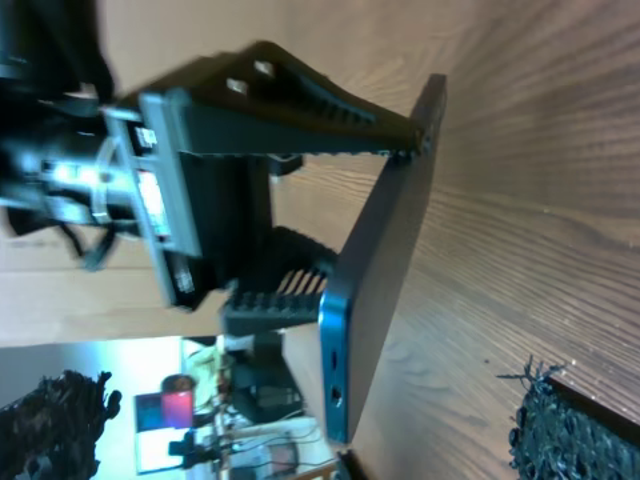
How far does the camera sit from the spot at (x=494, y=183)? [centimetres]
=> 30.1 centimetres
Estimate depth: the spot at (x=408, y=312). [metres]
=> 0.420 metres
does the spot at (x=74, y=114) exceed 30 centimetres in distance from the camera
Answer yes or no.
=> no
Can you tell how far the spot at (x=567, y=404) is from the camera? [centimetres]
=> 8.0 centimetres
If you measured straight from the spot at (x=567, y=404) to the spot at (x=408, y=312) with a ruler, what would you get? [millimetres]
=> 345 millimetres
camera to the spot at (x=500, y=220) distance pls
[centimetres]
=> 29.6 centimetres
